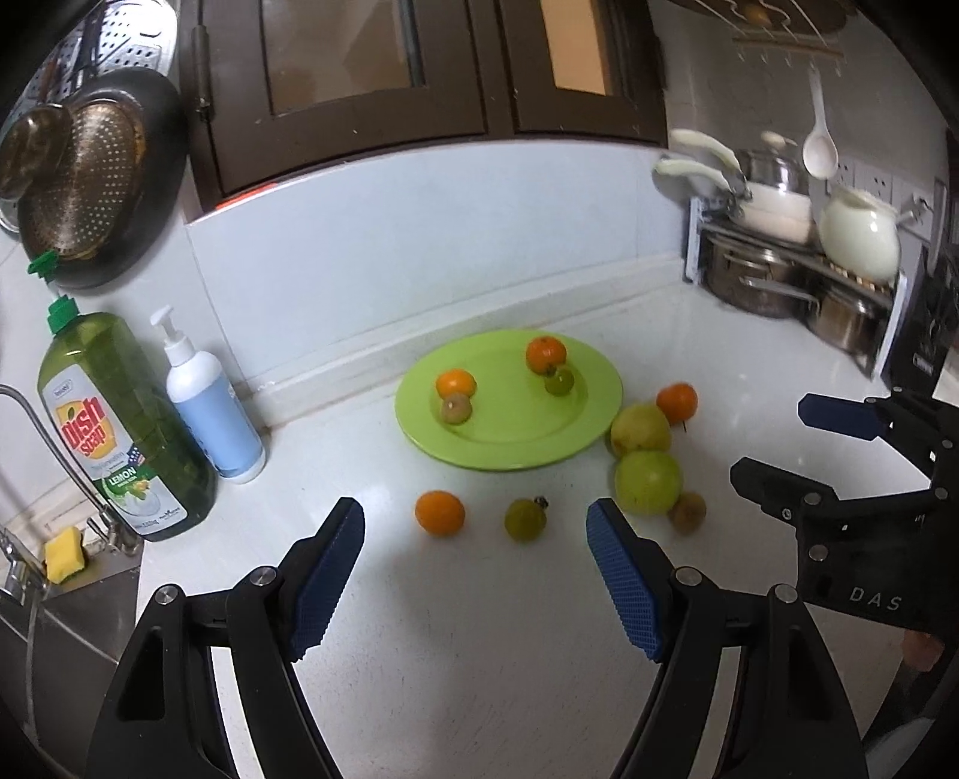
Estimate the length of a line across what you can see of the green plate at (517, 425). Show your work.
Actual size ≈ 21.4 cm
Edge pixels: (395, 400), (621, 400)
Size in the image = 621 - 395 = 226 px
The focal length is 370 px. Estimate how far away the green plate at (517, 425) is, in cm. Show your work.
Depth = focal length × actual size / size in the image = 370 × 21.4 / 226 = 35.0 cm
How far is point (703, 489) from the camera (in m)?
0.25
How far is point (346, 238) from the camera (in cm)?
33.2
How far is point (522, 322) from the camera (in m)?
0.47
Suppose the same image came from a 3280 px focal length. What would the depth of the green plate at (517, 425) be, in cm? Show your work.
Depth = focal length × actual size / size in the image = 3280 × 21.4 / 226 = 310.6 cm
